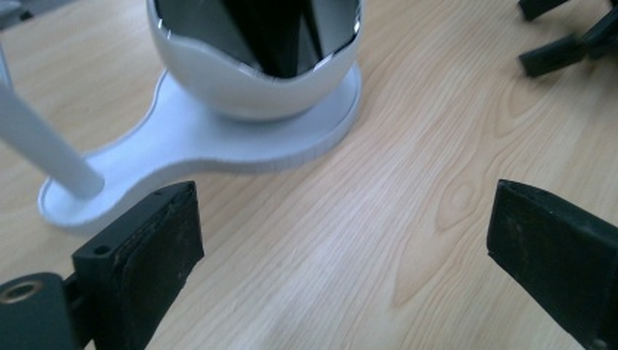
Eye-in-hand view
the bowl seen at [255, 80] or the point at [369, 204] nearer to camera

the bowl seen at [255, 80]

The post seen at [44, 146] — depth in centimeters? Roughly is fine. Write numbers in words.

seventeen centimetres

Quick one: the point at [121, 104] or the pouch seen at [277, 28], which is farther out from the camera?

the point at [121, 104]

For the log: distance between the post seen at [44, 146] and the point at [408, 280] in centimeters? Roughly is fine. Write numbers in words.

twenty-one centimetres

If I'm looking through this camera, how far away is the point at [456, 69] in centimeters? Roughly is fine. Write numbers in words.

twenty-nine centimetres

